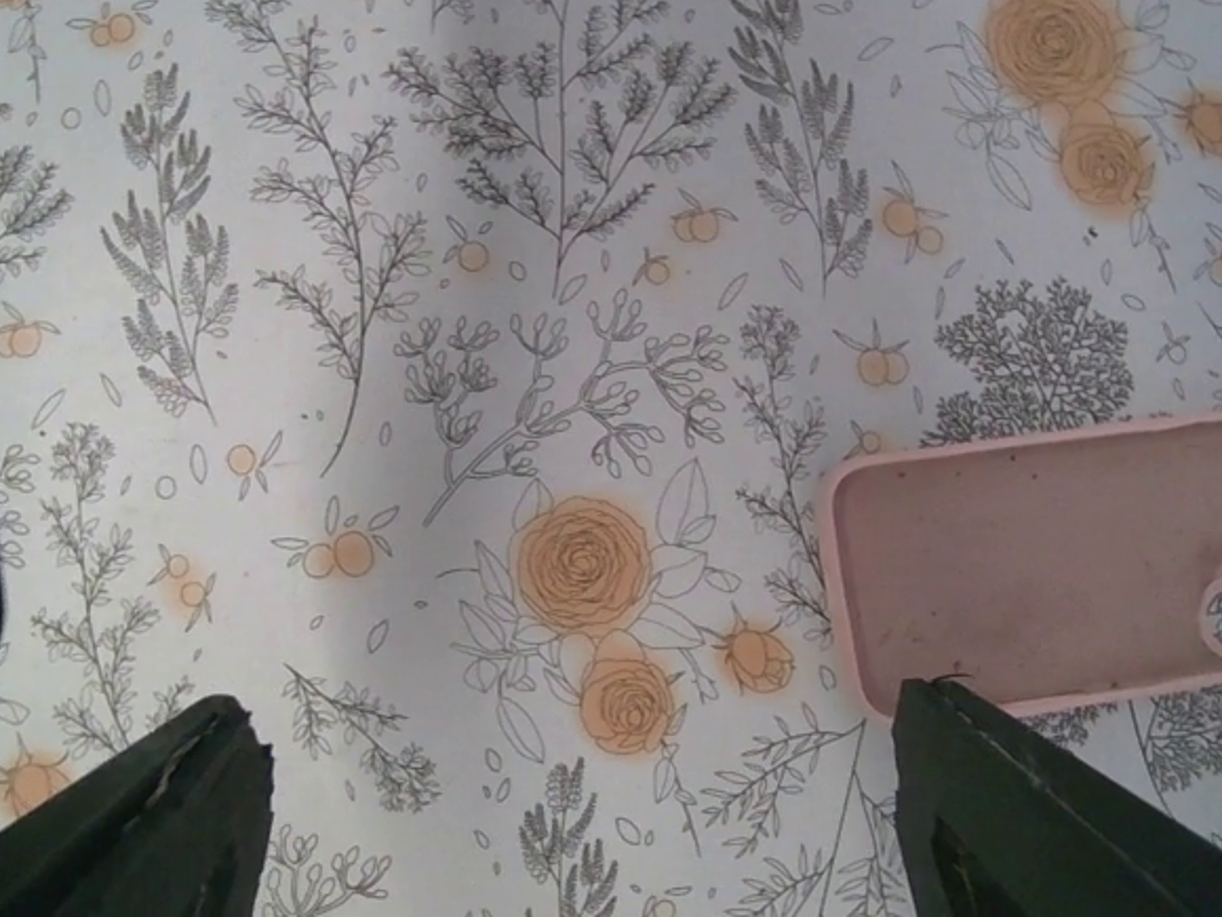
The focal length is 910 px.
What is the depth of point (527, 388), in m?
0.27
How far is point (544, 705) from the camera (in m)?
0.26
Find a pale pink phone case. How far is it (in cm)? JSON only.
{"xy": [1073, 568], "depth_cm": 26.0}
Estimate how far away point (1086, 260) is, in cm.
27.6
